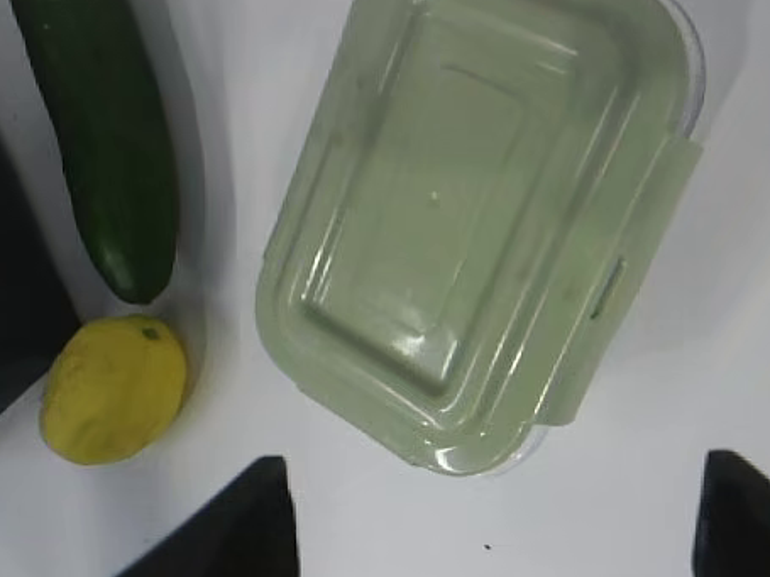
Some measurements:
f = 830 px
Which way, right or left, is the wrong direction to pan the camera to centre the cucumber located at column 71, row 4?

right

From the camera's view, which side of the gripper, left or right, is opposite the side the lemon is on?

right

